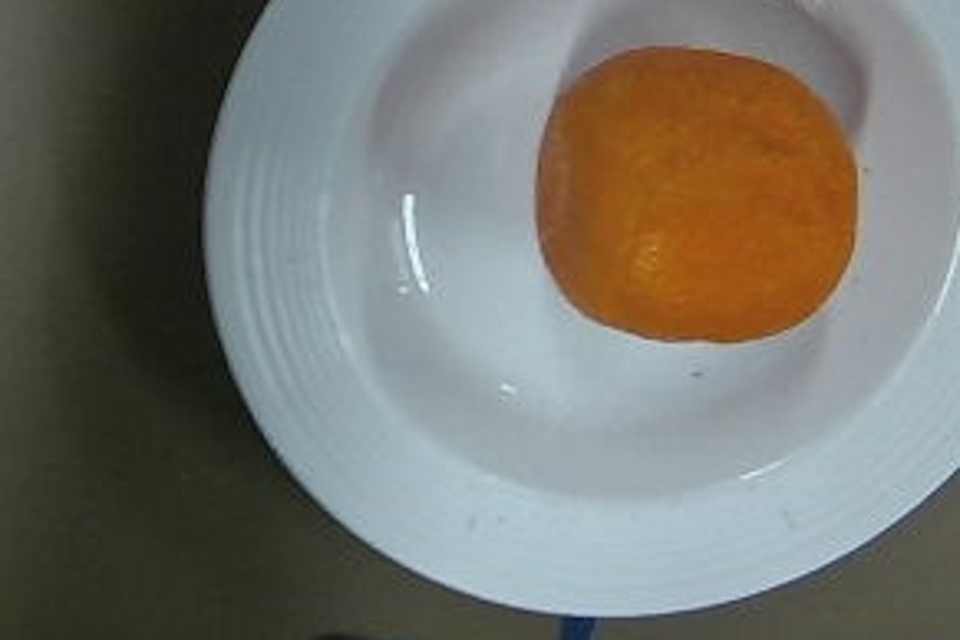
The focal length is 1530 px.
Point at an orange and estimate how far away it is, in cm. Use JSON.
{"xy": [697, 173], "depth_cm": 35.1}
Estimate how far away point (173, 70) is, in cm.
40.2
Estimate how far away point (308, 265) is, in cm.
39.4
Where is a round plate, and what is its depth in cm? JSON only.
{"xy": [559, 463], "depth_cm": 42.7}
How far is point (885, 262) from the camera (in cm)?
41.9
